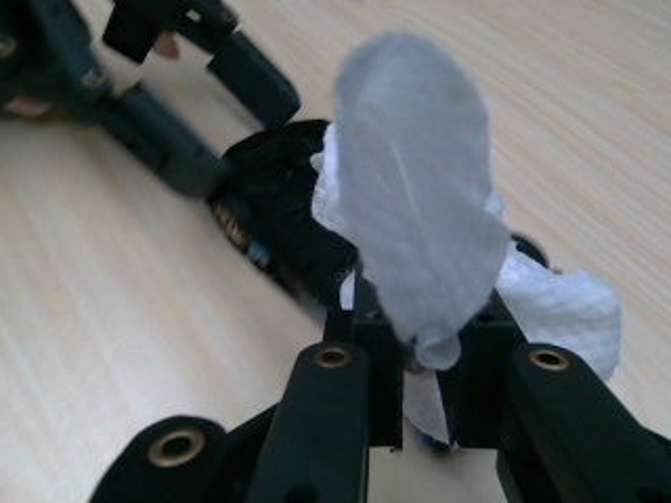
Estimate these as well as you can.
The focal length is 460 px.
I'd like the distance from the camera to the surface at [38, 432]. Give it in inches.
Roughly 6.0 in from the viewpoint.

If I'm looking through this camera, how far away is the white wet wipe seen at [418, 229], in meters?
It's roughly 0.085 m from the lens.

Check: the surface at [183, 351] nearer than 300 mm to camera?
Yes.

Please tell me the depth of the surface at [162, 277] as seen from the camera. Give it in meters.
I'd say 0.186 m.

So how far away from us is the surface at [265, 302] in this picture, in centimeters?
The depth is 18.0 cm.

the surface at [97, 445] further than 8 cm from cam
Yes.

